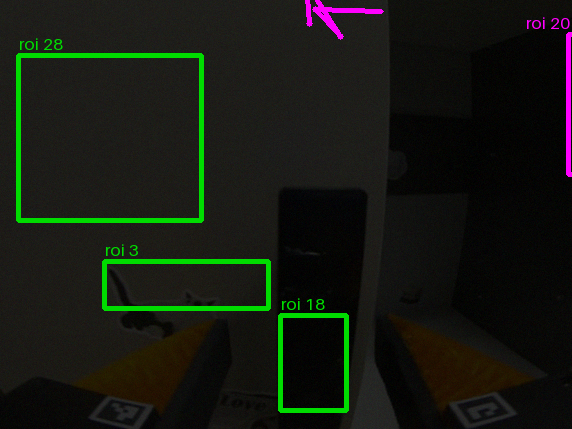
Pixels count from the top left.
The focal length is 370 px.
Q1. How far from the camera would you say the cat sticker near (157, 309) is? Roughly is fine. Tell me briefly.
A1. Its depth is about 6 in.

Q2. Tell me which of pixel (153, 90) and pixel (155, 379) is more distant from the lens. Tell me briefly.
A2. Looks like pixel (153, 90).

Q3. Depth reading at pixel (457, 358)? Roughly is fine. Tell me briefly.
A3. 4 in or so.

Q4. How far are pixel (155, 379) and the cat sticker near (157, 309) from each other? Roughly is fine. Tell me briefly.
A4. Approximately 2 in.

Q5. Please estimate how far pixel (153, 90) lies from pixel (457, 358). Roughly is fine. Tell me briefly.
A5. My estimate is 6 in.

